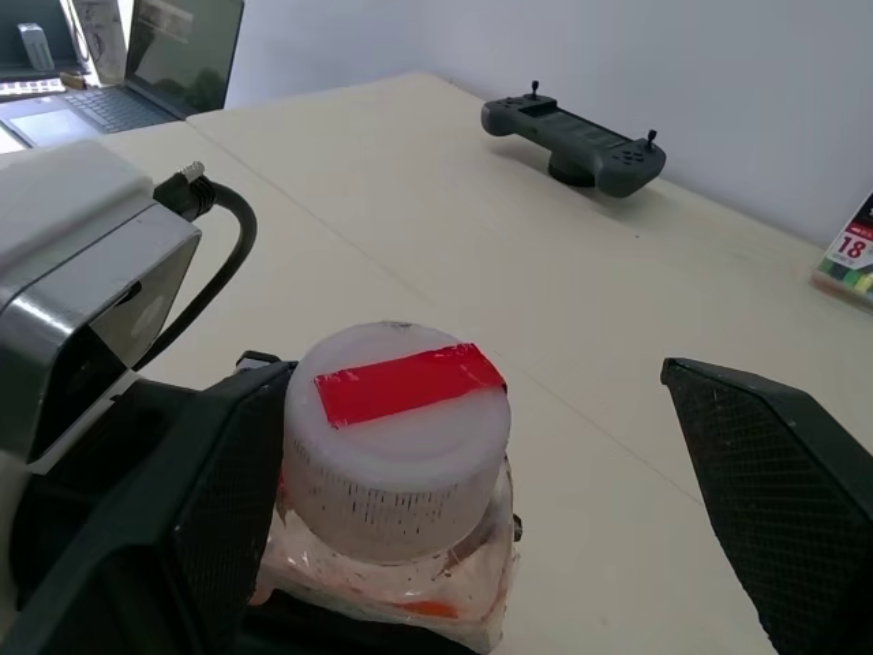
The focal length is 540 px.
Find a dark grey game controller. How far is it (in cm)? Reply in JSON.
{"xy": [592, 156], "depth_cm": 53.3}
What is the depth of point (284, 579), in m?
0.119
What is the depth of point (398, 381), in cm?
9.3
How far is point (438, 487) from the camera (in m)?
0.086
